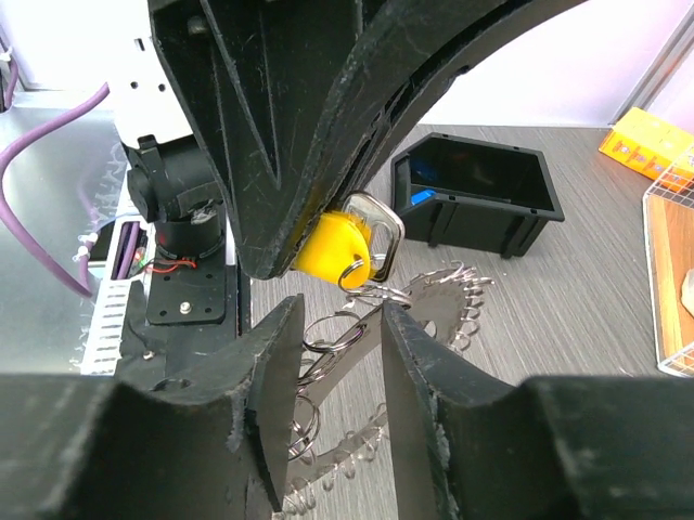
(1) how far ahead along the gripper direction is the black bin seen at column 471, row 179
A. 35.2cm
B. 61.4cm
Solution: A.
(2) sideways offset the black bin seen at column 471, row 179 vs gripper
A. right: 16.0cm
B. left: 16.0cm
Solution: A.
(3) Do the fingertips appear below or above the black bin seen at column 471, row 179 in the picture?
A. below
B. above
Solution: A.
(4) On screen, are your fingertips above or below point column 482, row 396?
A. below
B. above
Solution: B.
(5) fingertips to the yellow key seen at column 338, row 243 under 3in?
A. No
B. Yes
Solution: B.
